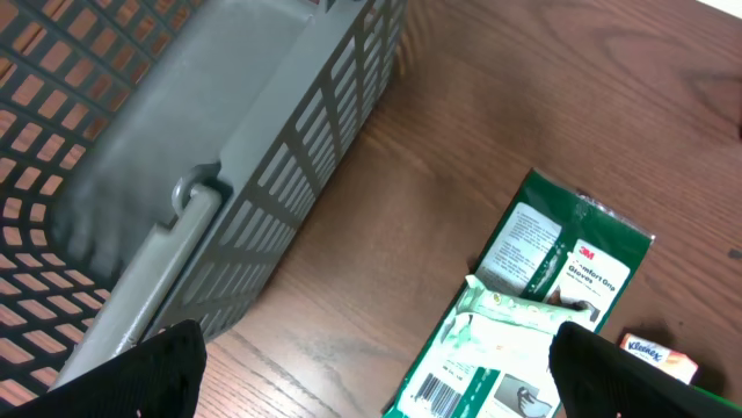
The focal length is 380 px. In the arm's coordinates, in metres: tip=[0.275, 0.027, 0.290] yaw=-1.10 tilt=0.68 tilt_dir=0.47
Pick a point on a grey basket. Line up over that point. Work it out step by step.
Grey basket: pixel (164, 180)
Spot straight below the gripper: (371, 305)
Offset right in the picture ≈ -0.221 m
Offset up in the picture ≈ 0.126 m
Picture right, in the arm's axes = (cos(yaw), sin(yaw)) = (cos(-1.10), sin(-1.10)) = (0.454, -0.891)
Picture up, in the arm's axes = (-sin(yaw), cos(yaw)) = (0.891, 0.454)
Move = offset right × picture right + offset up × picture up = -0.221 × (0.454, -0.891) + 0.126 × (0.891, 0.454) = (0.012, 0.254) m
New position = tip + move = (0.275, 0.027) + (0.012, 0.254) = (0.287, 0.281) m
Length of the move = √(0.012² + 0.254²) = 0.254 m
Lined up already (within 0.02 m)? 0.254 ≥ 0.02, so no
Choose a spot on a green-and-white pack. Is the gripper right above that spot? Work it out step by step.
Green-and-white pack: pixel (560, 259)
Spot straight below the gripper: (371, 305)
Offset right in the picture ≈ 0.191 m
Offset up in the picture ≈ 0.047 m
Picture right, in the arm's axes = (cos(yaw), sin(yaw)) = (cos(-1.10), sin(-1.10)) = (0.454, -0.891)
Picture up, in the arm's axes = (-sin(yaw), cos(yaw)) = (0.891, 0.454)
Move = offset right × picture right + offset up × picture up = 0.191 × (0.454, -0.891) + 0.047 × (0.891, 0.454) = (0.129, -0.149) m
New position = tip + move = (0.275, 0.027) + (0.129, -0.149) = (0.404, -0.122) m
Length of the move = √(0.129² + (-0.149)²) = 0.197 m
Lined up (within 0.02 m)? 0.197 ≥ 0.02, so no
